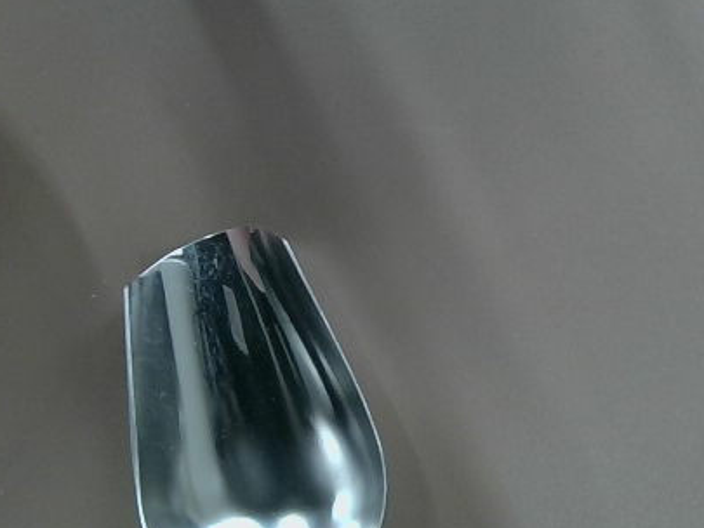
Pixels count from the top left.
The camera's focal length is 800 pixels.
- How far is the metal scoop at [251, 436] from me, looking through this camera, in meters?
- 0.305 m
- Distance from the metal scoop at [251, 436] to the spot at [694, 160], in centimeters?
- 19.5 cm
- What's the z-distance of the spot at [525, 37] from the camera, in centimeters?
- 30.2 cm
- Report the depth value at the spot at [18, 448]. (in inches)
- 14.0 in
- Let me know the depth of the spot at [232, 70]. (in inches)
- 12.8 in
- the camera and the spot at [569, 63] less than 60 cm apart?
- yep
